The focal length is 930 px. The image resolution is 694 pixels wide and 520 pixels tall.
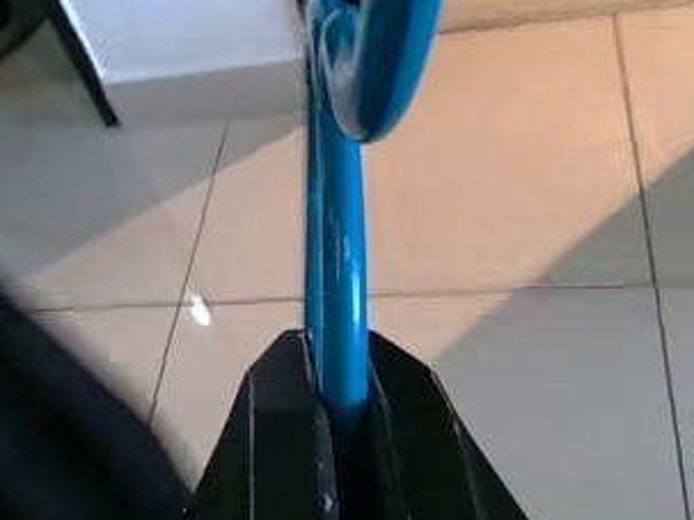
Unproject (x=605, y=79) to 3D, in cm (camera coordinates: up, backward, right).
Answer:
(20.4, -106.8, 28.7)

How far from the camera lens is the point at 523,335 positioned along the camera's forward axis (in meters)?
0.931

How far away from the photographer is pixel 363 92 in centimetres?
7.1

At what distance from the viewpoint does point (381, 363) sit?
0.088 metres

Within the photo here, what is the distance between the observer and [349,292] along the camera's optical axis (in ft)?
0.292

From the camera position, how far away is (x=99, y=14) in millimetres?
1140

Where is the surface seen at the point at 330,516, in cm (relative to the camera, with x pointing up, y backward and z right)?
(-1.9, -7.1, -0.1)

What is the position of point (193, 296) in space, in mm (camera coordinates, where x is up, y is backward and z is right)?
(-42, -1065, -180)

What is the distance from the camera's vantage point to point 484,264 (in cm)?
98.6

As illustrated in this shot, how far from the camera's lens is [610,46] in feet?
3.581

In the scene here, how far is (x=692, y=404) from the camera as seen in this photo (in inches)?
33.66

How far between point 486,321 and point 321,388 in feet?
2.890

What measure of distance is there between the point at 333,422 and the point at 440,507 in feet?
0.043

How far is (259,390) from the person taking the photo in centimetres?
8.1
